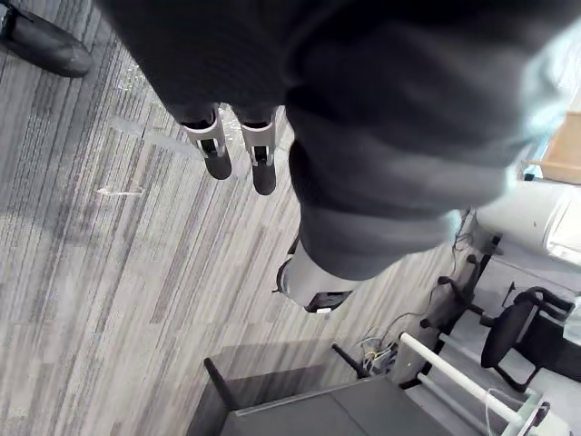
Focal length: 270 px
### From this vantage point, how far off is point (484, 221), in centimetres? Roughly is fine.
176cm

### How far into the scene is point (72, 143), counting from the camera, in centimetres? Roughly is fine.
51cm

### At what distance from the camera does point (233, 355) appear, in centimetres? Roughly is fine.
95cm

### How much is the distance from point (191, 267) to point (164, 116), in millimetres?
386mm

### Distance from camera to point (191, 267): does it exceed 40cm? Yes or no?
yes

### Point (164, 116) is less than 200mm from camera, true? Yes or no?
no

